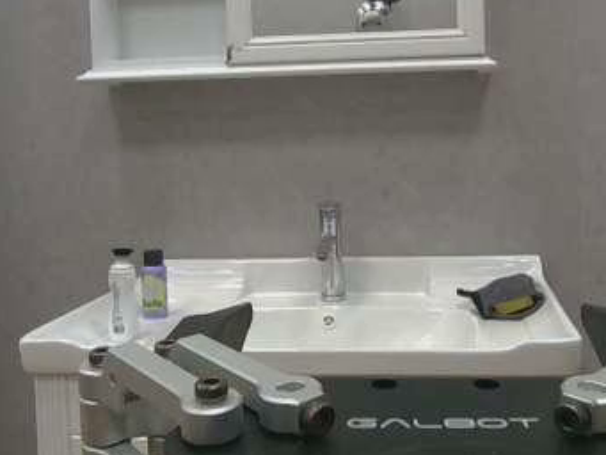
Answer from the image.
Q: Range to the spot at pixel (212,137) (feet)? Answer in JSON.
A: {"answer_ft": 4.7}
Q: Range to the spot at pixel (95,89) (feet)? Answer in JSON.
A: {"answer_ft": 4.8}
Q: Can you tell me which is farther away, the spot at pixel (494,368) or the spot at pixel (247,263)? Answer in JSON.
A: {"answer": "spot at pixel (247,263)"}
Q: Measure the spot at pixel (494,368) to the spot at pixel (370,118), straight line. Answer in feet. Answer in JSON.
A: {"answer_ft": 2.0}
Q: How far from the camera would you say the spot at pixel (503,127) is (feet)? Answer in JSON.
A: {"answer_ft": 4.2}
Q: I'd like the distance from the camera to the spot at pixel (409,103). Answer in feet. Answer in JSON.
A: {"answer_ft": 4.4}
